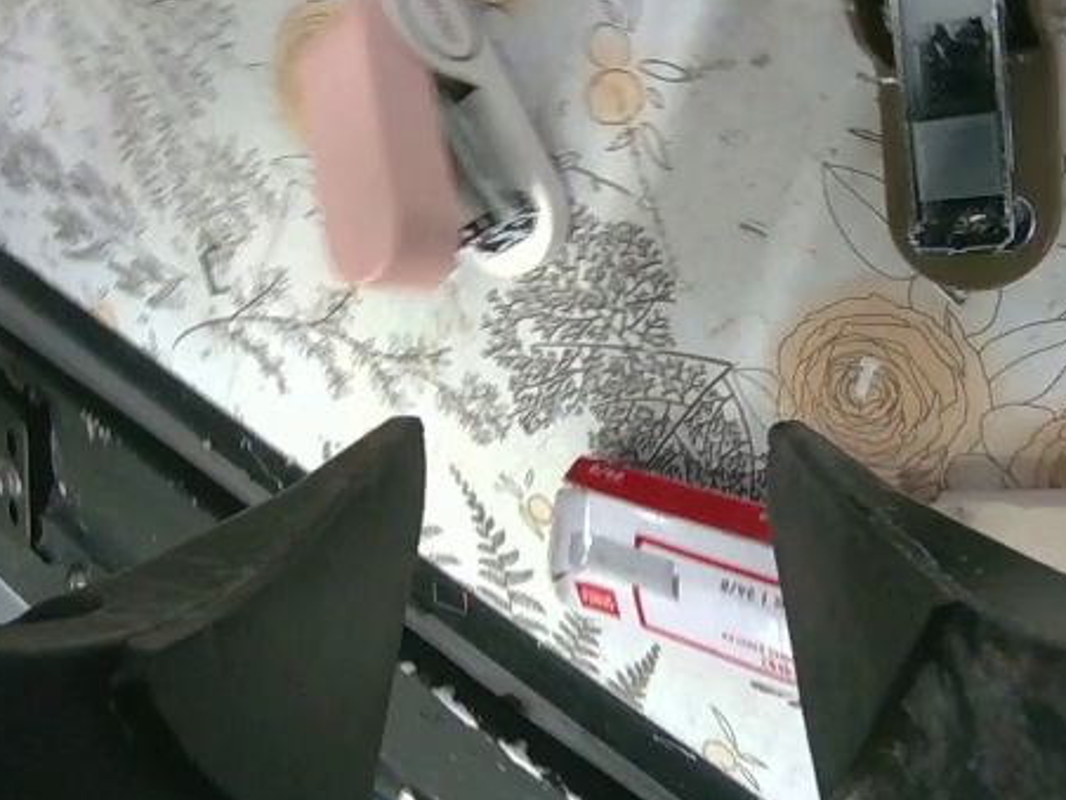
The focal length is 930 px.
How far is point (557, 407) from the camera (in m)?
0.217
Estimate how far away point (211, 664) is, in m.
0.071
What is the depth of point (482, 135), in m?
0.187
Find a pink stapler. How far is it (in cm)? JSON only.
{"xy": [435, 166], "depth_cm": 17.0}
